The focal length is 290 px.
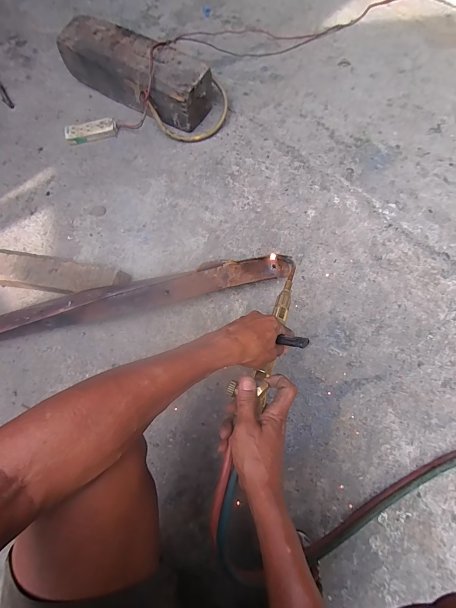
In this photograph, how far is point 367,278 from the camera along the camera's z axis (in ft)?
2.167

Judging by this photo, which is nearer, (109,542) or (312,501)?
(109,542)

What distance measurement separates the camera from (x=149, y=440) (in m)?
0.569

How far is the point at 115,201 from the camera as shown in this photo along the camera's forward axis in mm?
754

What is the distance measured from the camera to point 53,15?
991 mm

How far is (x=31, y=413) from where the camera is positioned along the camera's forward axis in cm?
23.6

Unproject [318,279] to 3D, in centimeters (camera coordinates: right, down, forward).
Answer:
(20.5, -5.6, 66.5)

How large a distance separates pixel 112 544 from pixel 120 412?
122mm

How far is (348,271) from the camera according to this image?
0.668 meters

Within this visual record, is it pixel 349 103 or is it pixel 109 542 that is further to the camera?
pixel 349 103

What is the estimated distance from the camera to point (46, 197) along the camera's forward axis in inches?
30.19

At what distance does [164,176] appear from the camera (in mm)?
771

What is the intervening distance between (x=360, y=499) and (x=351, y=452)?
76 mm

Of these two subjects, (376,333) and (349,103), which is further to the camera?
(349,103)

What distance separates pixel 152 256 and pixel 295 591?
0.622 meters

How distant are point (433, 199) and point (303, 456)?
667mm

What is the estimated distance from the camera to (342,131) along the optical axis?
787 millimetres

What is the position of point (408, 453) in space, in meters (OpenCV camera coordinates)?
(0.339, 0.280, 0.550)

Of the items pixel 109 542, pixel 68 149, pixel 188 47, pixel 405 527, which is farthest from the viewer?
pixel 188 47

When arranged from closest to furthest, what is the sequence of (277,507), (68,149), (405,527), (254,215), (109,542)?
(109,542), (277,507), (405,527), (254,215), (68,149)

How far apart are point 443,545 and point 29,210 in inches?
44.07

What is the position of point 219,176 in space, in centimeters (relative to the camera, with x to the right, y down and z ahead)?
(-2.2, -33.2, 76.8)

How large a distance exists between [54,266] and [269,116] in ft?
2.229
